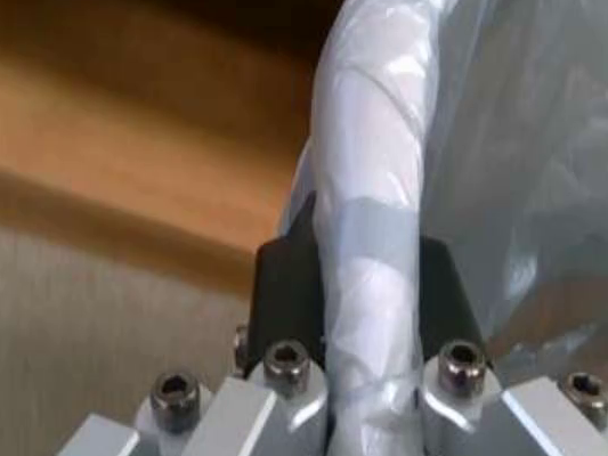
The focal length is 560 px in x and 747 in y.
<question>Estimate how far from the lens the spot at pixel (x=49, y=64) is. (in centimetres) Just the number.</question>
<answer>42.8</answer>
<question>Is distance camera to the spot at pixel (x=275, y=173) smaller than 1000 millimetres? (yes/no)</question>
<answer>Yes.</answer>
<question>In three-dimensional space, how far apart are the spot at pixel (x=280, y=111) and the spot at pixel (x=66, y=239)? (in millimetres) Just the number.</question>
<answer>204</answer>
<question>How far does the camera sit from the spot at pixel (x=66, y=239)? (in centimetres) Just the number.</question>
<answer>41.9</answer>
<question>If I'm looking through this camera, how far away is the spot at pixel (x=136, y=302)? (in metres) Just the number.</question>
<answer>0.432</answer>
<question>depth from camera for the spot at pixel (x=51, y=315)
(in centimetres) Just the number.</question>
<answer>40.3</answer>
